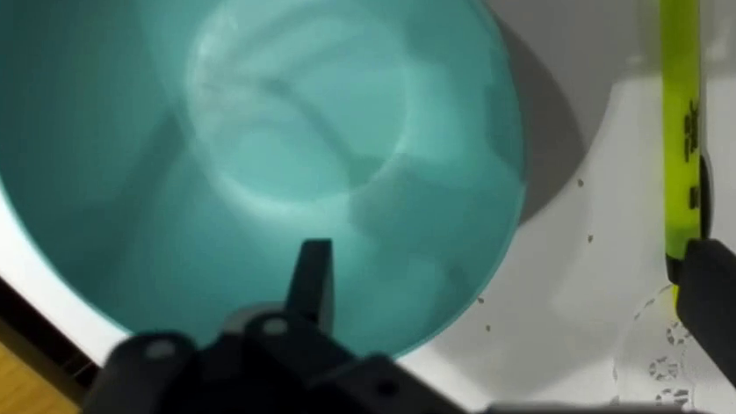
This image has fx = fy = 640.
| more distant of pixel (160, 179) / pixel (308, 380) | Pixel (160, 179). |
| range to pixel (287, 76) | 25.4 cm. |
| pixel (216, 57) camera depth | 25.3 cm. |
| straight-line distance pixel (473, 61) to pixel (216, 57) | 10.2 cm. |
